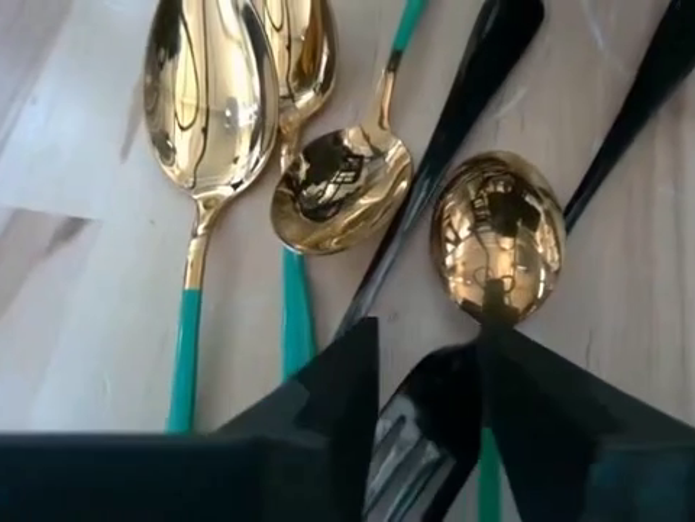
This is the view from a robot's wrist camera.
(1) The dark fork seen at (466, 102) — depth?
Solution: 13.9 cm.
(2) The surface at (532, 77) — depth?
Solution: 14.1 cm.
(3) The surface at (168, 216) — depth?
Solution: 14.5 cm.
(4) The gold spoon seen at (497, 244) — depth?
Solution: 10.7 cm.
(5) The surface at (99, 83) — depth?
Solution: 16.6 cm.
